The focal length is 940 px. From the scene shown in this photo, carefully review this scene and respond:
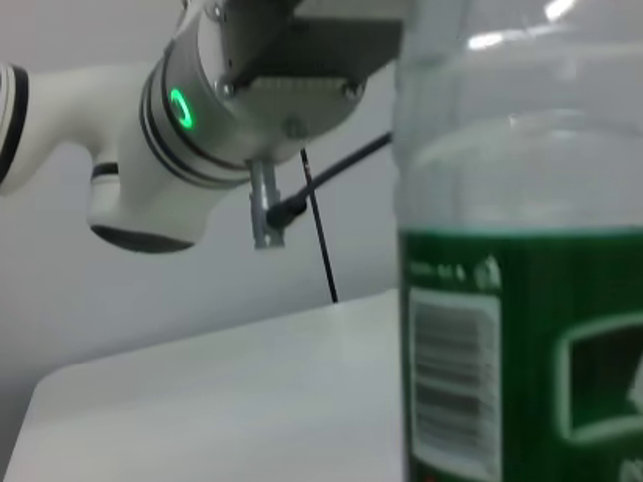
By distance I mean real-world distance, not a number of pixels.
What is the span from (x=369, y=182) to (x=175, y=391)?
0.230m

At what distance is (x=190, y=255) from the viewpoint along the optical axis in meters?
0.761

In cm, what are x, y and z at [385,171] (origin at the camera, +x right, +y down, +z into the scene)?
(5.2, -5.6, 76.4)

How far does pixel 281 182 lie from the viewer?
2.488ft

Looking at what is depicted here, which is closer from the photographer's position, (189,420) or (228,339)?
(189,420)

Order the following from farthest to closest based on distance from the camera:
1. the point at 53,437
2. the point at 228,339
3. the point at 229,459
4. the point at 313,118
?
1. the point at 228,339
2. the point at 53,437
3. the point at 229,459
4. the point at 313,118

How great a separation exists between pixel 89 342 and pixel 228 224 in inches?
5.82

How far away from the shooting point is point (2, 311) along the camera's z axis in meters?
0.748

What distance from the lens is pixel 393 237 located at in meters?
0.785

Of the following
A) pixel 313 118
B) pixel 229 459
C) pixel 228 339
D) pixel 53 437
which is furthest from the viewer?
pixel 228 339

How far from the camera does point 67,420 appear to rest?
0.665 metres

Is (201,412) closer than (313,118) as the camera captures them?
No

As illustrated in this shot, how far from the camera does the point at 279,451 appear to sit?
1.888ft

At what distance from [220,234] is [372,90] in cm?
16.7

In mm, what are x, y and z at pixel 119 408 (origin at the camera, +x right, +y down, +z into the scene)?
(-142, 118, 668)

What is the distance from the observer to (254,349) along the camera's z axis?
2.341 ft

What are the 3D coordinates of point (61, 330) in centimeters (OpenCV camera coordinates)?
(-20.7, 7.2, 76.2)

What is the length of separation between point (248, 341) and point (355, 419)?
159 mm

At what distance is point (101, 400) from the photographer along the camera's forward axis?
2.239 feet

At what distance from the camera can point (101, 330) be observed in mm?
769

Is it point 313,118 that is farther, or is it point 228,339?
point 228,339

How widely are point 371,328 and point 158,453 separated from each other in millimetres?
188

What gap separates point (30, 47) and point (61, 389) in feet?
0.828
